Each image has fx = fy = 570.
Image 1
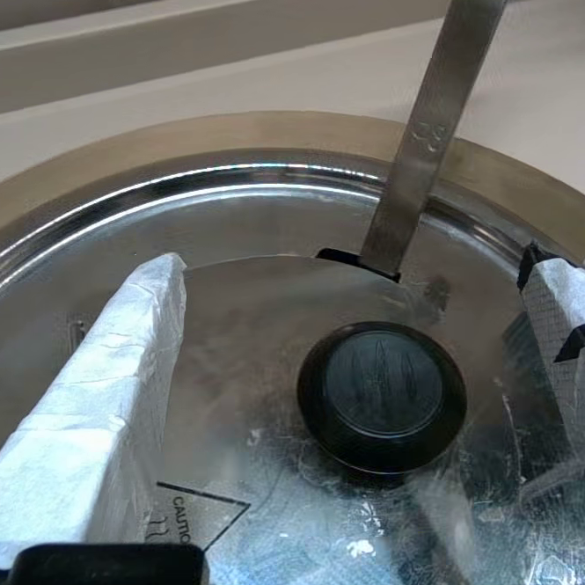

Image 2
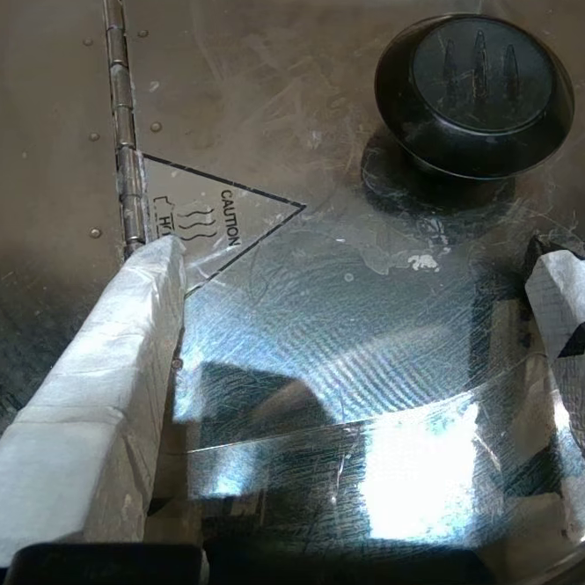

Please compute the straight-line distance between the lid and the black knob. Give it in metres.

The distance is about 0.044 m.

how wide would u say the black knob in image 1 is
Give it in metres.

It measures about 0.044 m.

